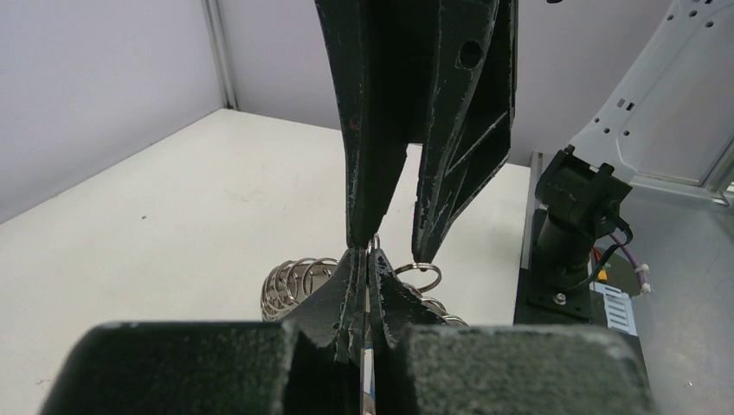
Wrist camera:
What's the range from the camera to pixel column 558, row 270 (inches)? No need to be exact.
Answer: 19 in.
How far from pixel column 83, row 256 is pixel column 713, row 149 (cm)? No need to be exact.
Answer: 100 cm.
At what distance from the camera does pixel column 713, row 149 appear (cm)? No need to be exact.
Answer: 64 cm.
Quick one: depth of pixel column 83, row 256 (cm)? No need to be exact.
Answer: 50 cm.
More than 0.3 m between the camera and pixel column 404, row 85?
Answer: No.
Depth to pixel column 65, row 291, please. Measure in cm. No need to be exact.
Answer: 45 cm.
